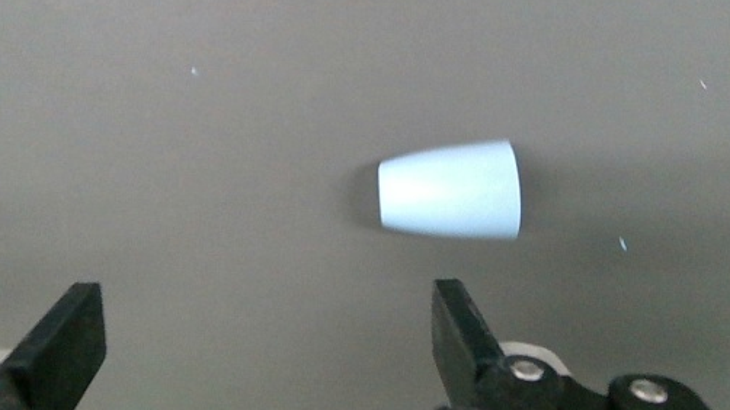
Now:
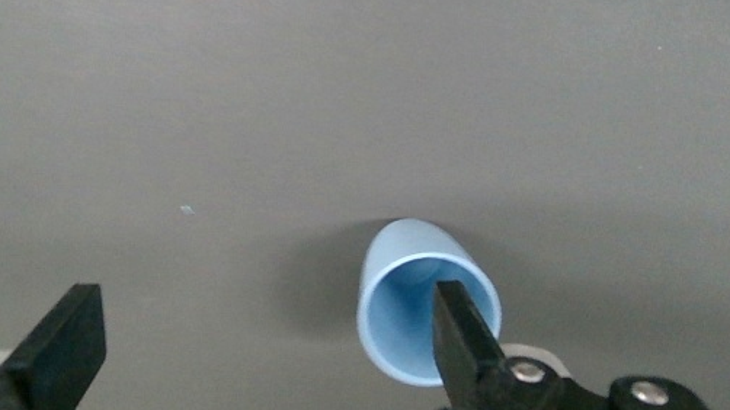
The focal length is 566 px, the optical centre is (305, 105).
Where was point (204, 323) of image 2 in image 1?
[227, 168]
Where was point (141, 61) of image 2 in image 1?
out of view
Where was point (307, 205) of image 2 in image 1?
[299, 55]
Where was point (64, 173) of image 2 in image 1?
[92, 57]
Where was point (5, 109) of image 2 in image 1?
[34, 9]
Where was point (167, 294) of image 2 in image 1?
[193, 148]
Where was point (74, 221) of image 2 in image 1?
[107, 97]
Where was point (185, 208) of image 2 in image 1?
[197, 72]
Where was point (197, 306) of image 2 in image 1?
[219, 154]
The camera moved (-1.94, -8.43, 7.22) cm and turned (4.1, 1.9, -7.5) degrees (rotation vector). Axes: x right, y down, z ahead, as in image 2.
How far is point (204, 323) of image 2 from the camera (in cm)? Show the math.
Same point in image 1: (227, 168)
Lens distortion: small
Corrected for the turn = (227, 168) rotated by (-4.1, -1.9, 7.5) degrees = (197, 198)
Disparity in y = 198 - 323 = -125 px
Pixels from centre = 198 - 105 = 93 px
Depth = (focal length * move down - pixels from centre * move ahead) / disparity = (566 * (-8.43) - 93 * 7.22) / (-125) = (-4771.38 - 671.46) / (-125) = -5442.84 / (-125) = 43.5 cm
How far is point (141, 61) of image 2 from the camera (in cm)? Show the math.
Same point in image 1: out of view, so can't triangulate
Depth by eye ≈ 41.5 cm
